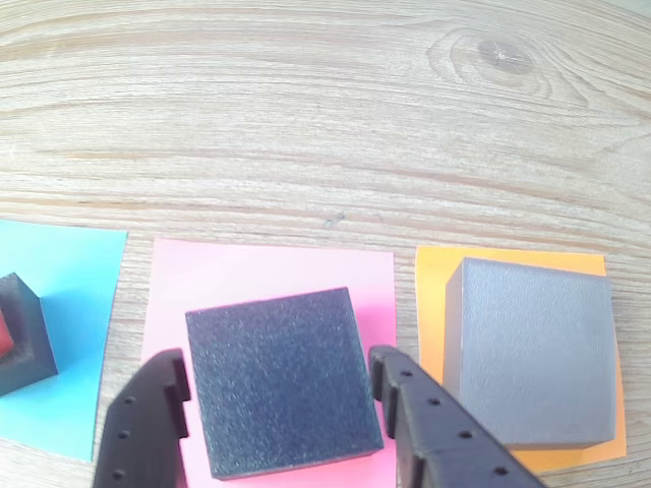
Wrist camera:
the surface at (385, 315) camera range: 0.238 metres
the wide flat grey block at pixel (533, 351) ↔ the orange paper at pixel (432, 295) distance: 0.067 metres
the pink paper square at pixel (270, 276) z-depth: 0.247 metres
